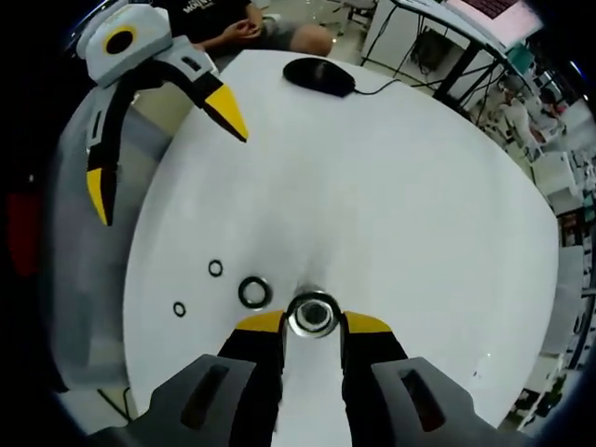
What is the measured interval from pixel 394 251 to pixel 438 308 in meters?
0.103

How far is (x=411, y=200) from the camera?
21.5 cm

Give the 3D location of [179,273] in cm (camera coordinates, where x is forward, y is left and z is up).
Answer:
(18.9, 14.4, -5.2)

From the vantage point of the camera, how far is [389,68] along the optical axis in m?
1.049

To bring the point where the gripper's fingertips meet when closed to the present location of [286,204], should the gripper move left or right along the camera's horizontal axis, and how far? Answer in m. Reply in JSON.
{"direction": "left", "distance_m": 0.024}

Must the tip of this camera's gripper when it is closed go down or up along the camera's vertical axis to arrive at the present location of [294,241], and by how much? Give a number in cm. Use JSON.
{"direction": "up", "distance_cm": 4.8}

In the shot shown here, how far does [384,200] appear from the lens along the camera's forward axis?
0.213 m

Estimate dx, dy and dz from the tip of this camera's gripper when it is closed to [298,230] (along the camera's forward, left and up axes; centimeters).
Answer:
(7.7, 1.1, 5.9)

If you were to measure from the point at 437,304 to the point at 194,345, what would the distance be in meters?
0.300

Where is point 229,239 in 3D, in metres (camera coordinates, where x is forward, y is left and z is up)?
(0.198, 0.080, -0.013)

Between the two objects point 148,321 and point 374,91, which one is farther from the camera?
point 374,91

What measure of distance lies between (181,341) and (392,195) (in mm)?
310

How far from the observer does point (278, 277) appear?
0.194 meters

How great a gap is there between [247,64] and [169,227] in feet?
0.974

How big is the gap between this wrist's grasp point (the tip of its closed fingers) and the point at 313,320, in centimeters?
0.5

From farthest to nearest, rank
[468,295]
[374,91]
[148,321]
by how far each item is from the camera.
[374,91], [468,295], [148,321]

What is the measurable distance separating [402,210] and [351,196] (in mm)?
65

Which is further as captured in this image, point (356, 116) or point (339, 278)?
point (356, 116)

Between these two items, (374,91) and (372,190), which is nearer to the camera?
(372,190)

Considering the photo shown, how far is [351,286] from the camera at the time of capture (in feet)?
0.642

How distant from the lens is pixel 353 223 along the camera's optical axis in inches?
8.14

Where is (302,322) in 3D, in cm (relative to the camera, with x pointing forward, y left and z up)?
(12.6, 0.2, -6.6)

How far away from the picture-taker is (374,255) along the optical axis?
20.2 cm

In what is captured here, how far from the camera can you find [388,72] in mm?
1034

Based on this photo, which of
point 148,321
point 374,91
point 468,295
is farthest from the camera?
point 374,91

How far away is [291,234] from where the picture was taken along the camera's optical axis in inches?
7.95

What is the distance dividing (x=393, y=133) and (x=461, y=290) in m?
0.237
